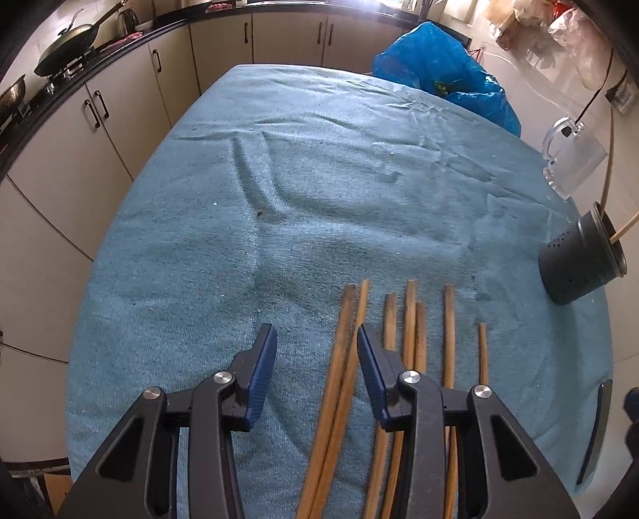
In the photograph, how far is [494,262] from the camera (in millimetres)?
182

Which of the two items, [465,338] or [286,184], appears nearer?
[465,338]

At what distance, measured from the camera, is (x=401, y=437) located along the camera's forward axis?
0.381 feet

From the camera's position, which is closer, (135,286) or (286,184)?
(135,286)

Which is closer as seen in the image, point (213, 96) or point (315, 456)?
point (315, 456)

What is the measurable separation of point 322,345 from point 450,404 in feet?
0.28

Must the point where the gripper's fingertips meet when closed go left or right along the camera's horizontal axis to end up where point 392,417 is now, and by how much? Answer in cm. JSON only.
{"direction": "right", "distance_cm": 2.3}

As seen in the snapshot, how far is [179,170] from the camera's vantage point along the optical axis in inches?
7.26

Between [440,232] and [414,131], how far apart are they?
0.493 feet

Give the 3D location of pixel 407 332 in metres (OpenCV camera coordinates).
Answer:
(0.057, 0.041, 0.144)

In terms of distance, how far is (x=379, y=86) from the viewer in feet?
0.98

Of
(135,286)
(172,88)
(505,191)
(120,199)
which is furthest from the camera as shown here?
(172,88)

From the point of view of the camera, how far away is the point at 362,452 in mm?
113

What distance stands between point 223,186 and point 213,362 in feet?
0.44

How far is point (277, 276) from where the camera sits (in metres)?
0.15

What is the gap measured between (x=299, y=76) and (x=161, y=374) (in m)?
0.40

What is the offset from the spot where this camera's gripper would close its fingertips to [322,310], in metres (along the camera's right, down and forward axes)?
(0.004, -0.008, 0.020)

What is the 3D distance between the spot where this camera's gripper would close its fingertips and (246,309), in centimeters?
4.6

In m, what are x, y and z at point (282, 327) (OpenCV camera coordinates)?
(-0.021, 0.036, 0.141)

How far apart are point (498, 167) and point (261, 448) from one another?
0.40m

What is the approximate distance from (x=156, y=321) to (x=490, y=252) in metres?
0.28

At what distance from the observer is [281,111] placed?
23.5cm

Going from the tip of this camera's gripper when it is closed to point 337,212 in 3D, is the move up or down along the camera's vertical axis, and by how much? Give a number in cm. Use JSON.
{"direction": "up", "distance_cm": 7.6}

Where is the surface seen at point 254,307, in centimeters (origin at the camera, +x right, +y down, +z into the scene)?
(-3.8, 2.5, 14.5)

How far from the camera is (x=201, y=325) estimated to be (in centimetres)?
13.5

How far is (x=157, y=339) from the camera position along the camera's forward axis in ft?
0.41

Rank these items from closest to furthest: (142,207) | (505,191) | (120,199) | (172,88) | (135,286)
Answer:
(135,286)
(142,207)
(505,191)
(120,199)
(172,88)
